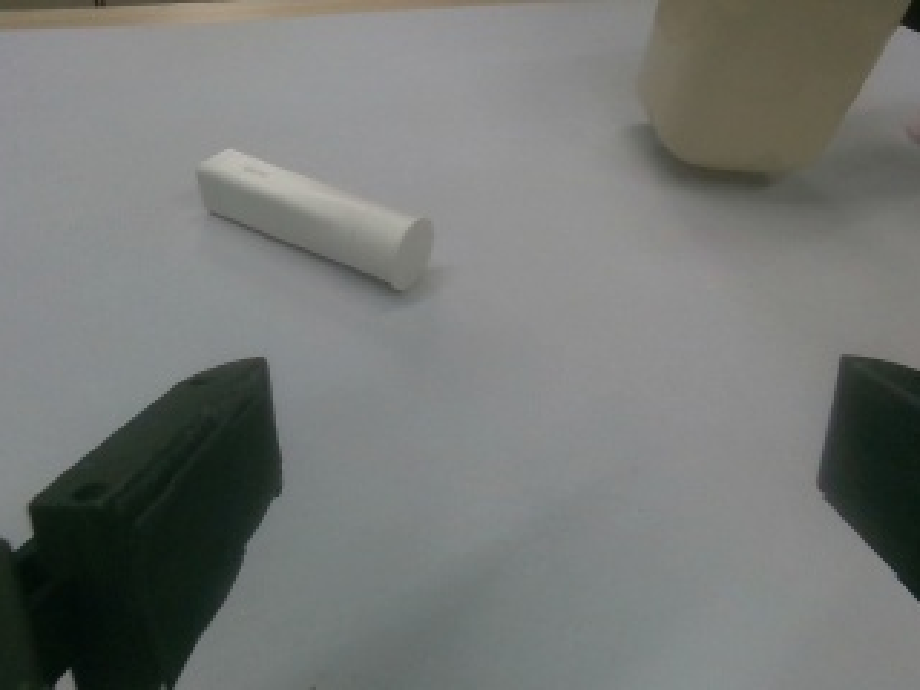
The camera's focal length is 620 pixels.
Q1. What distance is the white cylinder @ x=337, y=225 from the camera at? Tell me briefly.
A1. Roughly 8.2 inches from the viewpoint.

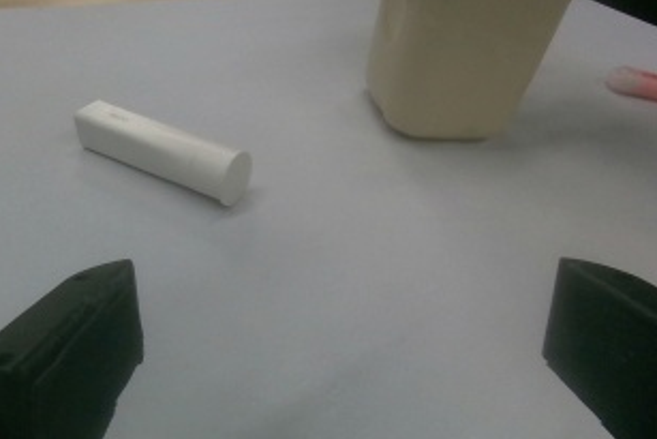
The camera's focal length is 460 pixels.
Q2. What distance is the white cylinder @ x=208, y=168 from the camera at? Tell me briefly.
A2. Roughly 8.0 inches from the viewpoint.

